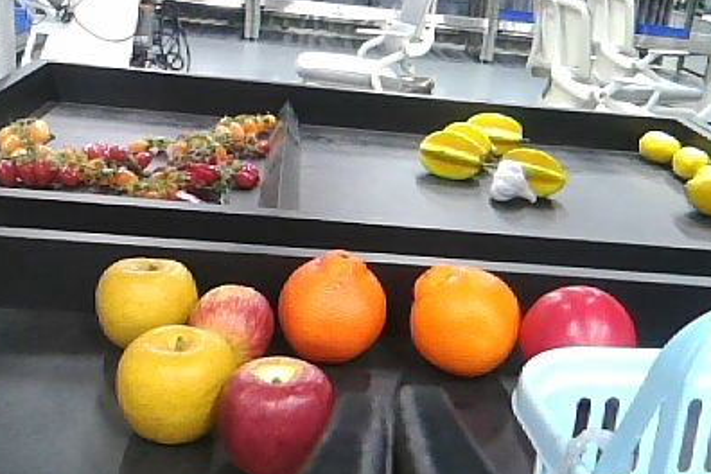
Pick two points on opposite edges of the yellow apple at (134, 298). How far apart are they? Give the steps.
Real span ≈ 7.8 cm
Endpoints: (97, 313), (191, 276)
Span in the image = √((191 − 97)² + (313 − 276)²) = 101 px
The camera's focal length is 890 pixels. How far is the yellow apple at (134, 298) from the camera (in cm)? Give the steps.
Distance from the camera = focal length × real span ÷ span in the image = 890 × 7.8 ÷ 101 = 68.7 cm
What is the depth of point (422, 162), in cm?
141.2
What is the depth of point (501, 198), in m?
1.246
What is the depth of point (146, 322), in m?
0.705
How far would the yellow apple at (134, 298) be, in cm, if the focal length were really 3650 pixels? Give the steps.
Distance from the camera = focal length × real span ÷ span in the image = 3650 × 7.8 ÷ 101 = 281.9 cm
